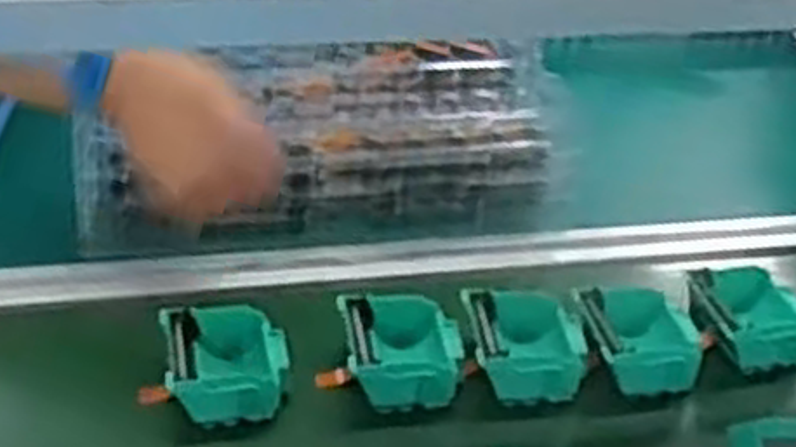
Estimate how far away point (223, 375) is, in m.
0.789
